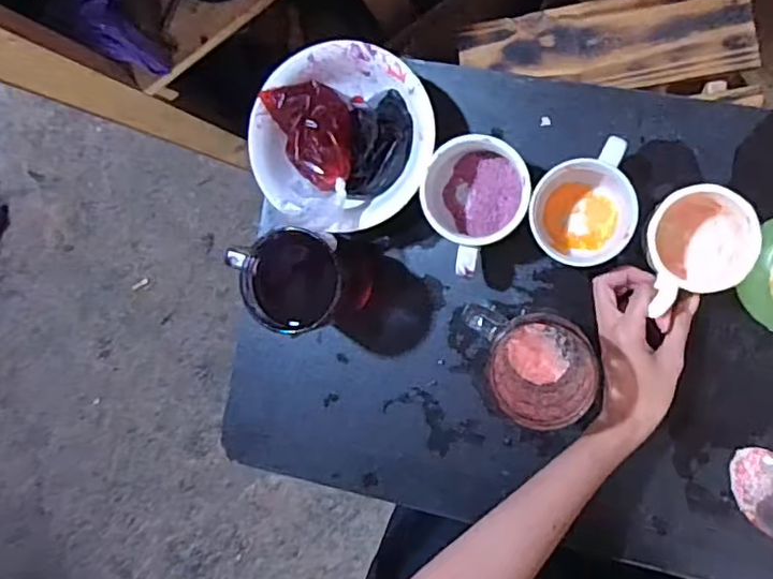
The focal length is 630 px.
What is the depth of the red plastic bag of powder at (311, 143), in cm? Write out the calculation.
Edges: (293, 85), (344, 188)
Actual size ≈ 9.5 cm
Size in pixels = sqrt((344 - 293)^2 + (188 - 85)^2) = 115 px
Distance from the camera = focal length * actual size / size in pixels = 630 * 9.5 / 115 = 52.0 cm
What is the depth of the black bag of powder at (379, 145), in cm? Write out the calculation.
Edges: (385, 92), (376, 197)
Actual size ≈ 8.7 cm
Size in pixels = sqrt((385 - 376)^2 + (197 - 92)^2) = 105 px
Distance from the camera = focal length * actual size / size in pixels = 630 * 8.7 / 105 = 52.2 cm
